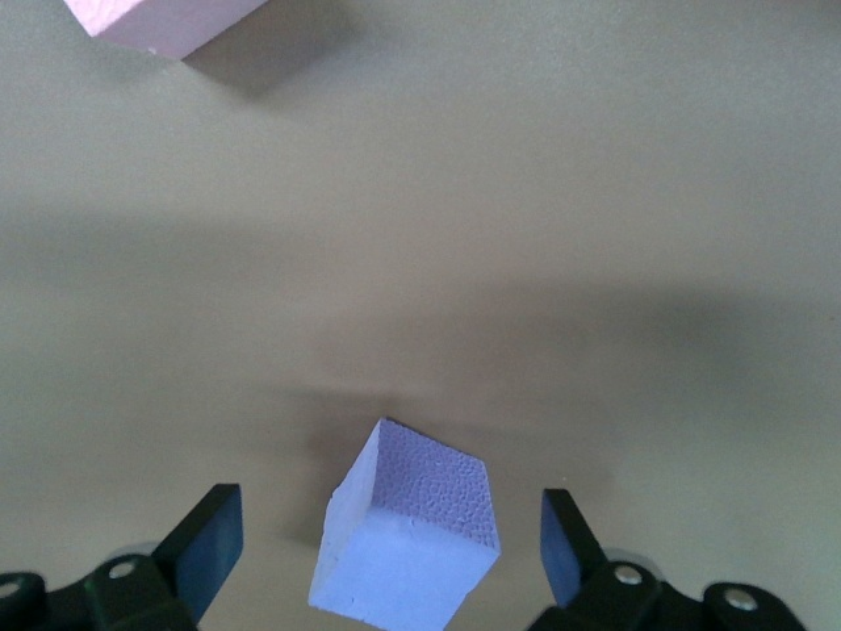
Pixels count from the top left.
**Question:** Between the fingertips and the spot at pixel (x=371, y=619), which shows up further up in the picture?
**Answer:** The fingertips.

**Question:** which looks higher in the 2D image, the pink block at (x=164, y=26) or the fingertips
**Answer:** The pink block at (x=164, y=26).

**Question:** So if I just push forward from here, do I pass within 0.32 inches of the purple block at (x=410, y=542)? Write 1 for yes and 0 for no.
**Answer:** 0

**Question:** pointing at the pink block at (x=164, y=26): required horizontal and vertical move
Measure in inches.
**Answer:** Left: 2.9 inches / up: 6.2 inches.

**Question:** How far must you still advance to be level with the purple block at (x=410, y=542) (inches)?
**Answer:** Approx. 0.6 inches.

